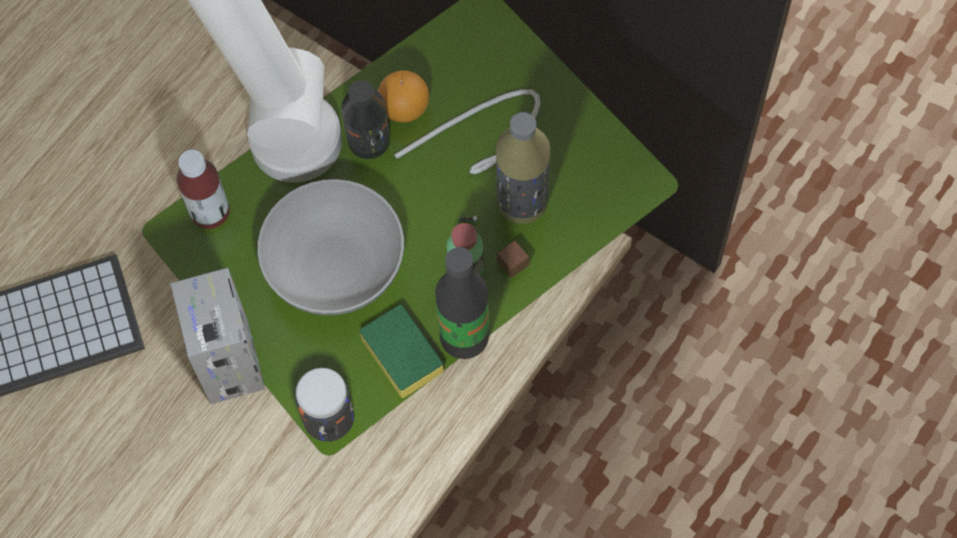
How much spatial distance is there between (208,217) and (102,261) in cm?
14.2

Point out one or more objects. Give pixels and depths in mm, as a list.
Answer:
- box [217, 335]: 1962 mm
- bottle [365, 121]: 2146 mm

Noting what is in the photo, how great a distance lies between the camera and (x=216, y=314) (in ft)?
6.47

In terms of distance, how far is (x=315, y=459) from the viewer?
6.809 ft

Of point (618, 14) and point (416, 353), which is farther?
point (618, 14)

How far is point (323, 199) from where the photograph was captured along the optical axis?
2176mm

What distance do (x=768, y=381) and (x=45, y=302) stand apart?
48.11 inches

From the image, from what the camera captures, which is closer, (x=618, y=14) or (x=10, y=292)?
(x=10, y=292)

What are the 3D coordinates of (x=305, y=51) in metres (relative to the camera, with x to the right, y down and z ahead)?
(-0.209, -0.263, 2.125)

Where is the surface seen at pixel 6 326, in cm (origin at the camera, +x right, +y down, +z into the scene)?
(-57.3, 7.0, 213.2)

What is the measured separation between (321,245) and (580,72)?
0.63 meters

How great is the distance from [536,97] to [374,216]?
10.57 inches

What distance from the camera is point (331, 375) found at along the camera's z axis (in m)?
2.01

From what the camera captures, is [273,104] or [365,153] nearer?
[273,104]

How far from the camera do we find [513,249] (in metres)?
2.15

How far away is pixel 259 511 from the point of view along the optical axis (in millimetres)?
2052

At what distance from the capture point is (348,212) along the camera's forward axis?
7.164 ft

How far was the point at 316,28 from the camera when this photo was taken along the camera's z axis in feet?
10.22
